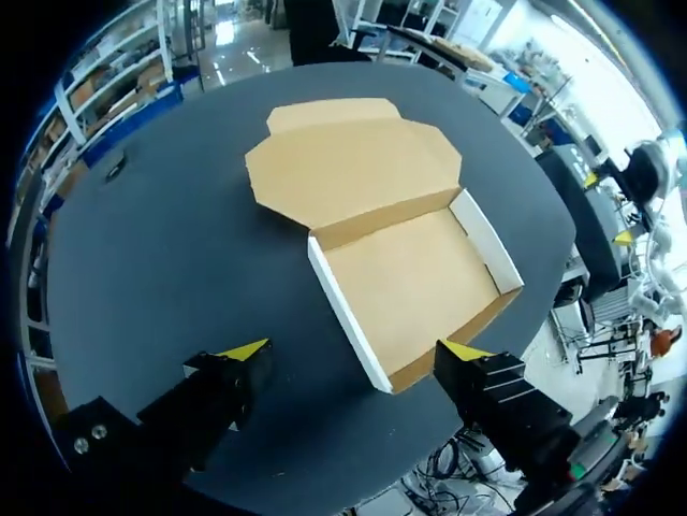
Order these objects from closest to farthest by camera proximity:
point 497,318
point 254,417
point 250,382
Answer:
point 250,382, point 254,417, point 497,318

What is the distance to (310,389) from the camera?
7.00 inches

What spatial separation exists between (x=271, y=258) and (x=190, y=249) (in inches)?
3.76

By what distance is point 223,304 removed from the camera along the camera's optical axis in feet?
0.61

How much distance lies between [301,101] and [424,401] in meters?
0.47

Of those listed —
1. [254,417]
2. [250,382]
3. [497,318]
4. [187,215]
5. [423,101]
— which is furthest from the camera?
[423,101]

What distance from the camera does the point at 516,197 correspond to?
0.33 metres

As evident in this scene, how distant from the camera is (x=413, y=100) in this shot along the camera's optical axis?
0.38 meters

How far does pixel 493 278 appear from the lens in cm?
25.1

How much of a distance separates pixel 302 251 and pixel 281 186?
6.6cm

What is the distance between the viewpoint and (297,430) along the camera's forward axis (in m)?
0.16

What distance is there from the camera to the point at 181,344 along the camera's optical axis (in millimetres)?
164

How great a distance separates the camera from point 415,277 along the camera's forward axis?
0.755 feet

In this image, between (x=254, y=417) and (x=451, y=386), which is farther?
(x=254, y=417)

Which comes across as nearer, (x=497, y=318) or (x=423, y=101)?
(x=497, y=318)

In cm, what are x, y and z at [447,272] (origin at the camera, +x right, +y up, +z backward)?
(10.6, -0.8, -24.0)

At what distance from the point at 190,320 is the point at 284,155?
0.627 feet

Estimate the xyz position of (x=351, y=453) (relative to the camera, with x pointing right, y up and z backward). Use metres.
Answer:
(-0.002, -0.179, -0.161)

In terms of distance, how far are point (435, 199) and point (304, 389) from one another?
0.797ft

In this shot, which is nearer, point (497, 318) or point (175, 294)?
point (175, 294)

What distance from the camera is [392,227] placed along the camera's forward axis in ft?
0.80

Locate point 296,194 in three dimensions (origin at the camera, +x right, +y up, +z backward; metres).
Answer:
(-0.051, 0.064, -0.191)
